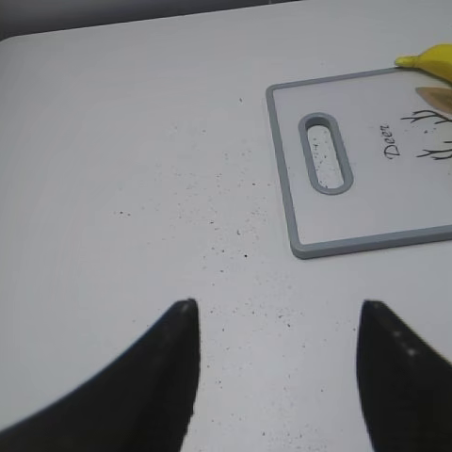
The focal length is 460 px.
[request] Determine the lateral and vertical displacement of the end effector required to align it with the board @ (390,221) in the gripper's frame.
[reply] The gripper should go 97 mm right and 70 mm down.
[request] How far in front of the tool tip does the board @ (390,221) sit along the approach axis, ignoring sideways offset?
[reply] I'd say 259 mm.
